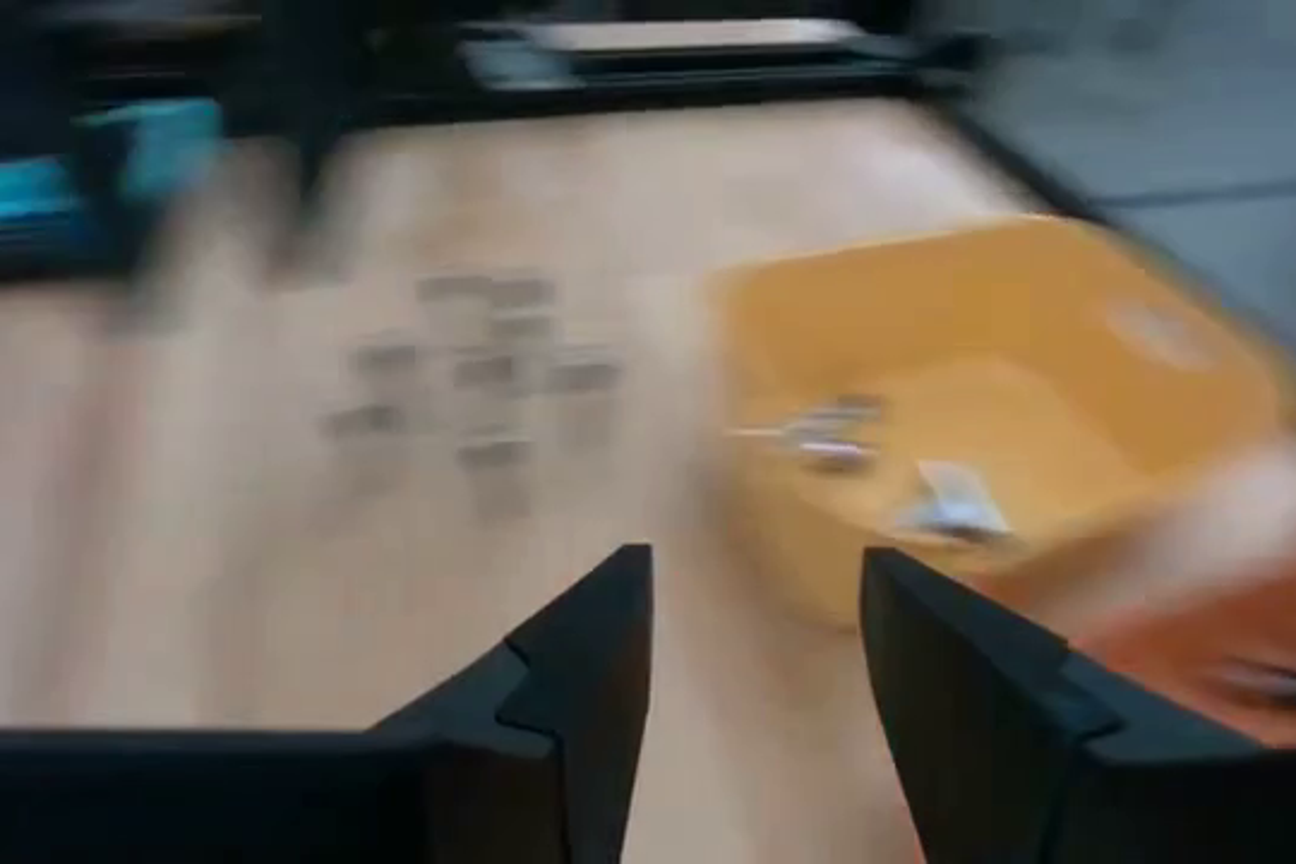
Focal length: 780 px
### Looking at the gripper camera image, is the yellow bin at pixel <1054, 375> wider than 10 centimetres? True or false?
true

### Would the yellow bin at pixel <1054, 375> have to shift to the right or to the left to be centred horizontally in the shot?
left

